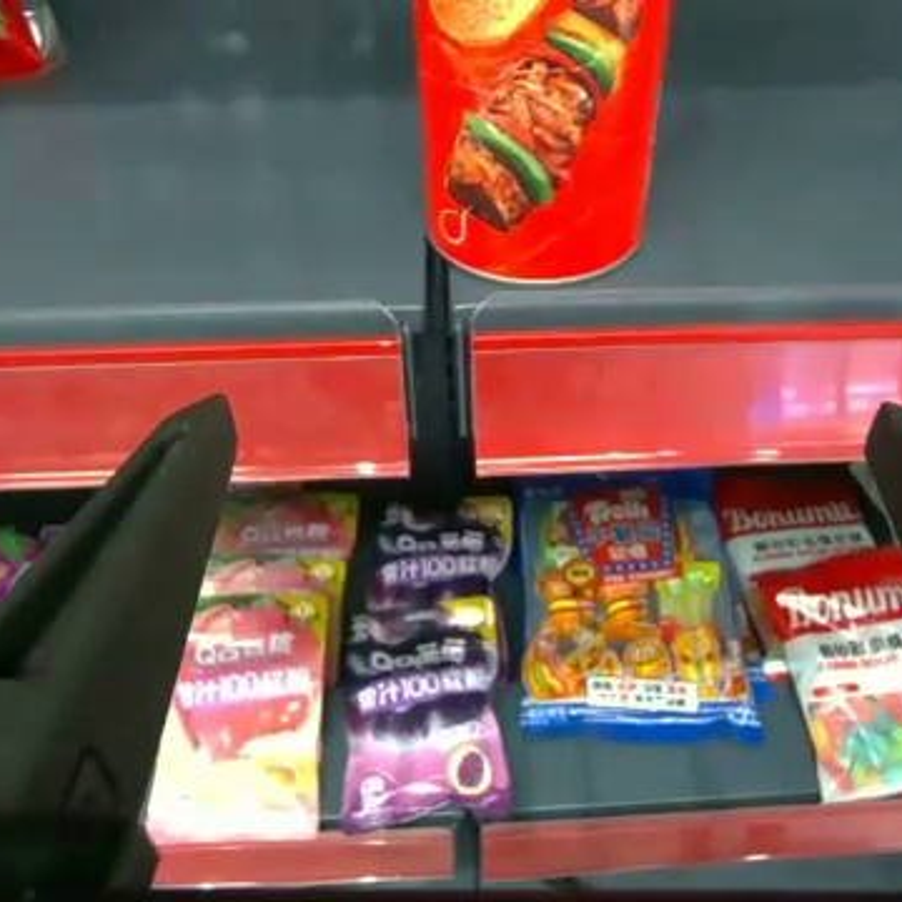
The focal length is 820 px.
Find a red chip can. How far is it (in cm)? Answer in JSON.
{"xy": [537, 136], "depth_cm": 19.6}
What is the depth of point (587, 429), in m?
0.223
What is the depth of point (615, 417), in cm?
22.2
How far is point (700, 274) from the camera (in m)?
0.227
